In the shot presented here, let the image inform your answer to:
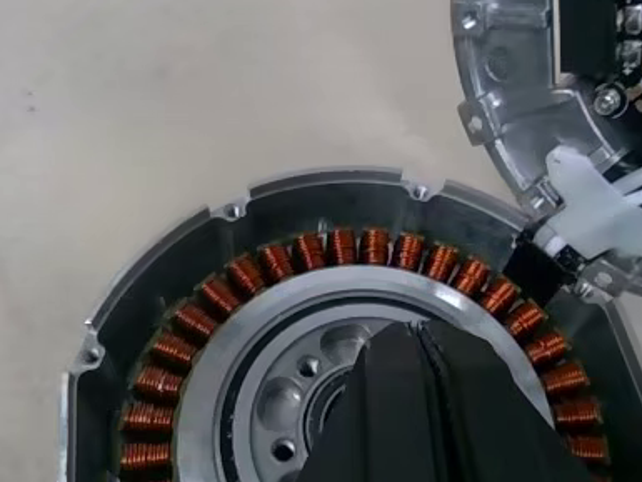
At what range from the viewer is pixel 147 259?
111mm

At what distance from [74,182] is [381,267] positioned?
0.076 m

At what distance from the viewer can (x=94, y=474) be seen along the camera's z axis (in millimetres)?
97

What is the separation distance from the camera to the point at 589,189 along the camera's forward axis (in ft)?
0.350

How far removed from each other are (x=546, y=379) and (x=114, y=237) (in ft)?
0.304

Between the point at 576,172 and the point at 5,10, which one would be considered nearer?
the point at 576,172

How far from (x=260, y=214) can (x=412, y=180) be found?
0.029 metres

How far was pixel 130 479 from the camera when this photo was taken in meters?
0.099

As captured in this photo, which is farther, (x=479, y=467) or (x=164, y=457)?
(x=164, y=457)

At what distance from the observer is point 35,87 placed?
0.168 metres

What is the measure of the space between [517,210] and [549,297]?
0.054ft

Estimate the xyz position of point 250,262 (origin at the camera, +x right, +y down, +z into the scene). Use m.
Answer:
(-0.012, 0.004, 0.120)

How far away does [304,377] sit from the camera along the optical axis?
0.348ft

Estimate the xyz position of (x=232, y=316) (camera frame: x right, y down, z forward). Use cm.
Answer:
(-1.5, 1.3, 11.3)

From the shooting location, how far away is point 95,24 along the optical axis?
0.181m

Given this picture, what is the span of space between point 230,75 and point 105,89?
0.102 ft

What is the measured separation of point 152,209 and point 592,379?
0.318 ft

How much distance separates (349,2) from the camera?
0.190 m

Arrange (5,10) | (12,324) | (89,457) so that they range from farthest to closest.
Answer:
(5,10) > (12,324) > (89,457)

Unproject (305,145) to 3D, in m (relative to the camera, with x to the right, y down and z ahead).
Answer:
(-0.003, -0.023, 0.162)

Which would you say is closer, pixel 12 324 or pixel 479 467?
pixel 479 467

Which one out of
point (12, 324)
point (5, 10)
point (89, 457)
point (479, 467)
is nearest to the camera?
point (479, 467)

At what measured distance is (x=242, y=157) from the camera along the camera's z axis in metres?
0.159
